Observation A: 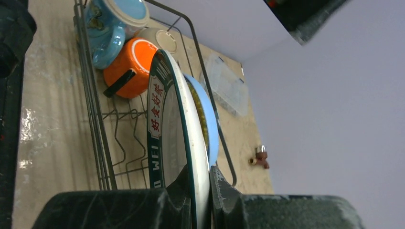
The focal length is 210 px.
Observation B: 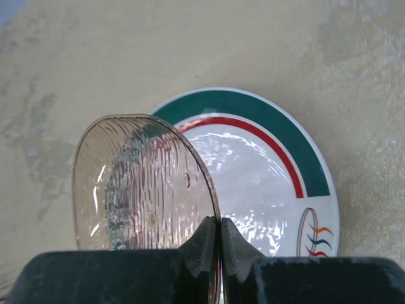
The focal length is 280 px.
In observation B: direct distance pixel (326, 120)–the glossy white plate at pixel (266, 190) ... 2.8 inches
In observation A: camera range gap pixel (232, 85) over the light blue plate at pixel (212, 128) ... 15.6 inches
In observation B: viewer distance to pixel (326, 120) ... 8.1 inches
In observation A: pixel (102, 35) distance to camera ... 13.2 inches
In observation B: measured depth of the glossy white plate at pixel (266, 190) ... 8.0 inches
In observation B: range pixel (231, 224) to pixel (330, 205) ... 3.1 inches
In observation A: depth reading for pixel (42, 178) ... 11.5 inches
